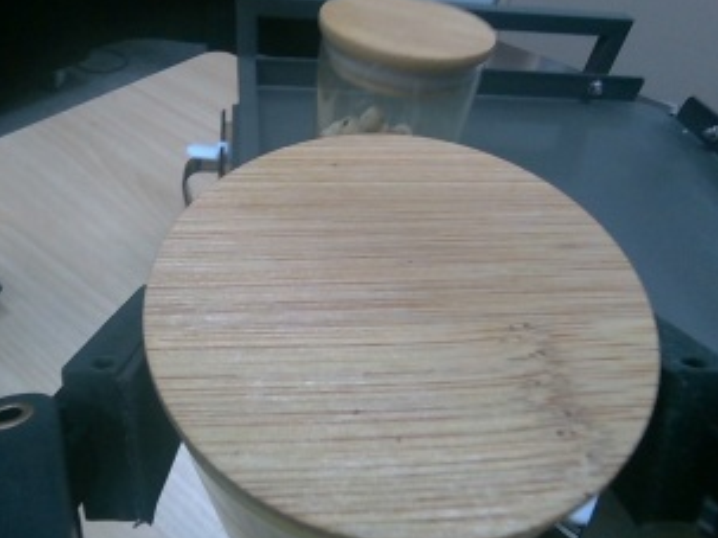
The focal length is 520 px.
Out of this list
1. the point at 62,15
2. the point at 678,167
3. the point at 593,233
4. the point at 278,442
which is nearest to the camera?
the point at 278,442

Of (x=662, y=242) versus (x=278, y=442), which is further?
(x=662, y=242)

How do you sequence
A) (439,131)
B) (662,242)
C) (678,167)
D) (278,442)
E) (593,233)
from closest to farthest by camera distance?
(278,442)
(593,233)
(439,131)
(662,242)
(678,167)

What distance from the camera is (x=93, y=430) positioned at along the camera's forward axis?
0.071 m

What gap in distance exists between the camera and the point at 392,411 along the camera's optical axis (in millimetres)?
62

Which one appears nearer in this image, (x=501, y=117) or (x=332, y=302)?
(x=332, y=302)

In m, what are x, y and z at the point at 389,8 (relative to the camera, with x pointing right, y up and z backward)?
(0.011, 0.097, -0.192)

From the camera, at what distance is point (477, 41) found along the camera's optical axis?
0.589 feet

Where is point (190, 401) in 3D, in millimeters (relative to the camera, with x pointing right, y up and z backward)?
(-20, -16, -61)

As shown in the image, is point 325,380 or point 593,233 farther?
point 593,233

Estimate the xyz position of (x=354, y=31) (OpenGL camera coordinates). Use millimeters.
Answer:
(-2, 78, -170)

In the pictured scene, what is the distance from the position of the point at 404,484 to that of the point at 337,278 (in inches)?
1.18

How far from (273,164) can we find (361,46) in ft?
0.304

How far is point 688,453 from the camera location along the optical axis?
0.076m

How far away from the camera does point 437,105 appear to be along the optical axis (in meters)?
0.182

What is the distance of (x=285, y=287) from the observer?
0.073 metres

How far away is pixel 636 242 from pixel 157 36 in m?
1.704

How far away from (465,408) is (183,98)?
0.522 m

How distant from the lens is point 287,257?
0.253 ft

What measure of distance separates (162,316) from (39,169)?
0.428 metres

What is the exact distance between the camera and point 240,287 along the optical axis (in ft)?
0.238

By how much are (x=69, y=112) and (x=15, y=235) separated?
0.557ft

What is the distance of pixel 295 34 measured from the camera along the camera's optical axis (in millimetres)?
1485
